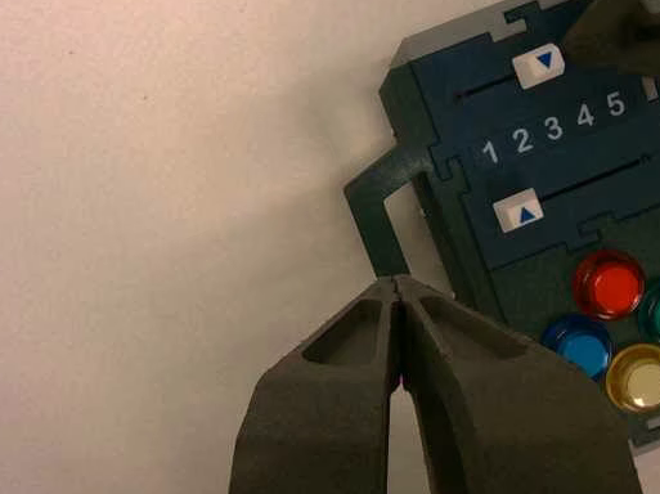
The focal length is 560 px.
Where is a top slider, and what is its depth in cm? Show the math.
Location: (539, 63)
Opposite edges: (517, 74), (562, 56)
Apparent span = √((562 - 517)² + (74 - 56)²) = 48 px
Actual span ≈ 2.1 cm
Distance from the camera = focal length × actual span / apparent span = 560 × 2.1 / 48 = 24.5 cm
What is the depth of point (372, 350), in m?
0.096
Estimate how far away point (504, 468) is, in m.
0.069
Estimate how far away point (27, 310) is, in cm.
33.4
